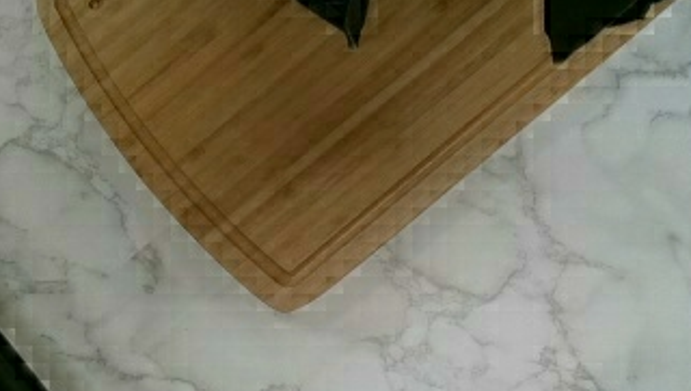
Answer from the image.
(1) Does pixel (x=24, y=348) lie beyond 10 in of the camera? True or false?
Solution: True
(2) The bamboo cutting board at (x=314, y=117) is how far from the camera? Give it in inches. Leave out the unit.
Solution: 17.5
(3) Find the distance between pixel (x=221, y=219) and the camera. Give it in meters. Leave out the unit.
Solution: 0.436
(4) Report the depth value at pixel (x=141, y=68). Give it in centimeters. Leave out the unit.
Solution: 44.7
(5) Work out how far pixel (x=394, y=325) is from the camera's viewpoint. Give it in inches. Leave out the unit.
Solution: 17.3
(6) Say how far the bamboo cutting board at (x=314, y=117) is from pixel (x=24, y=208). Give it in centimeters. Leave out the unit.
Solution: 21.4
